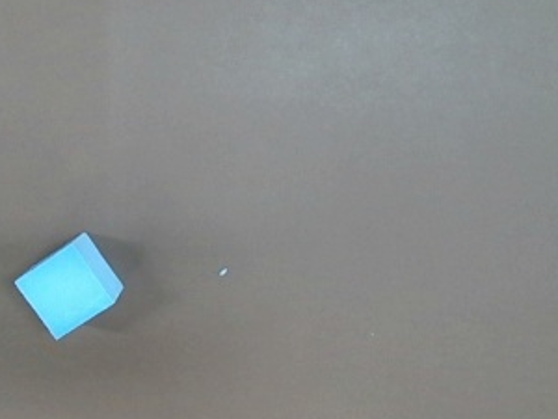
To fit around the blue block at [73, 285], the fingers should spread 7.0 cm.
